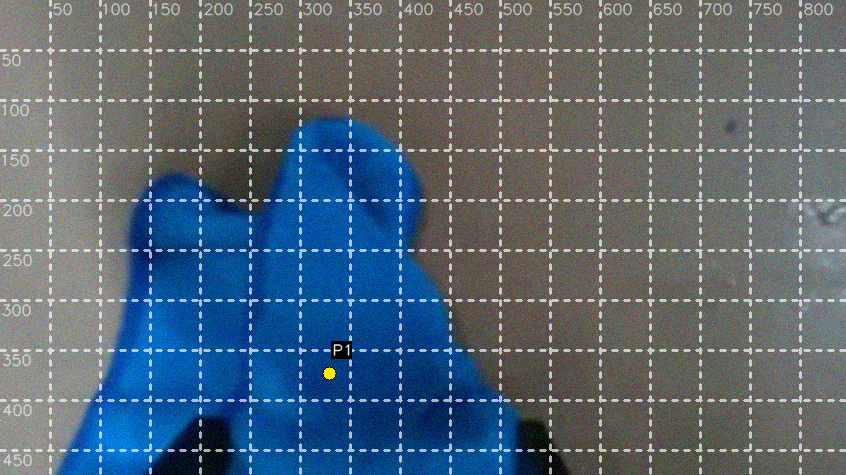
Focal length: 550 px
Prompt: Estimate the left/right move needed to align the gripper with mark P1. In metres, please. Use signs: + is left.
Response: 0.010

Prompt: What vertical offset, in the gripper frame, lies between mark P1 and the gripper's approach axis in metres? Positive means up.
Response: 0.021

